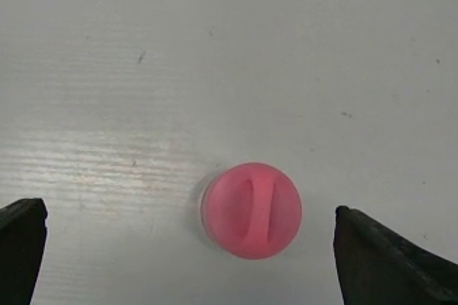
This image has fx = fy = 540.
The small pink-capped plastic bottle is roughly 42 mm across.
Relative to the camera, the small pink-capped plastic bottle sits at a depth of 219 mm.
